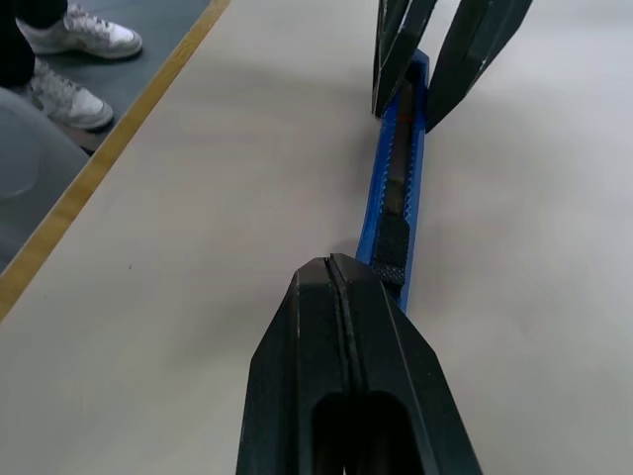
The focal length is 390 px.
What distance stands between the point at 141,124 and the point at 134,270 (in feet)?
0.17

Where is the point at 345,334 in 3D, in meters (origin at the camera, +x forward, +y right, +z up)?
(0.063, 0.006, -0.016)

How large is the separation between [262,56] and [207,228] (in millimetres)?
74

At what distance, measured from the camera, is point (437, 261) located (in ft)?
0.37

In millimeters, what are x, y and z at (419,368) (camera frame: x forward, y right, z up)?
(61, 17, -21)

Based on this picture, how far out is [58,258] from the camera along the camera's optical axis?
0.11 metres

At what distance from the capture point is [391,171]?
119 millimetres

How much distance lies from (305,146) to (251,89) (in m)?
0.03

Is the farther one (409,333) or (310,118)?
(310,118)

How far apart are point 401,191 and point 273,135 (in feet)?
0.15

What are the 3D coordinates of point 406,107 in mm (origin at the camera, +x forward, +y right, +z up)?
(131, 32, 43)

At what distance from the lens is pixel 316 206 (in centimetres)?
11.8

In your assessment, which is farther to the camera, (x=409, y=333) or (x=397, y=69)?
(x=397, y=69)

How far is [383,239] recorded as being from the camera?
0.10 metres

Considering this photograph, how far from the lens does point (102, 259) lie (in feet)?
0.35

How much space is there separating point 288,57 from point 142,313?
10.4 centimetres

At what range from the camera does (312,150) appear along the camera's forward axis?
127 millimetres

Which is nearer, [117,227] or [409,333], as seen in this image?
[409,333]

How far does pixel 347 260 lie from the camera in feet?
0.28

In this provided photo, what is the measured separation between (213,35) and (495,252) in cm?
12.8

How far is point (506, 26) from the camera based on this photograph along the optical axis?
105 millimetres
